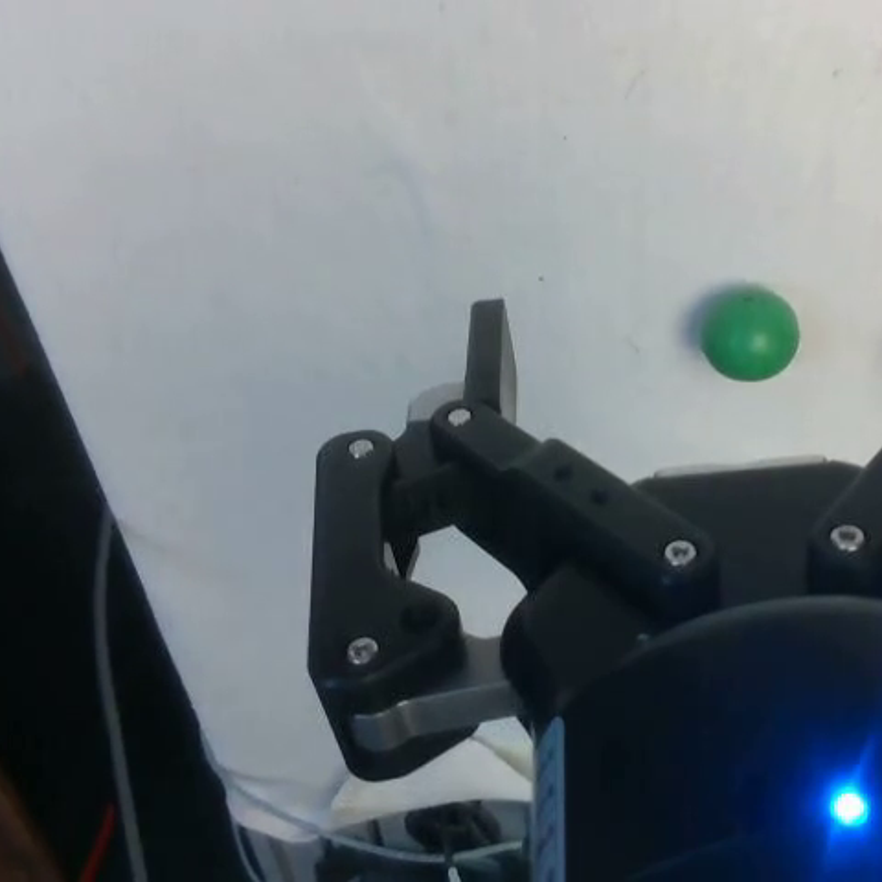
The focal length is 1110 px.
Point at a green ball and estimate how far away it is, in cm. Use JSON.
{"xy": [750, 335], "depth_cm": 49.2}
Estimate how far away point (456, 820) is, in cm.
81.0
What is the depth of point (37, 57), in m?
0.476
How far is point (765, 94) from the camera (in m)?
0.462
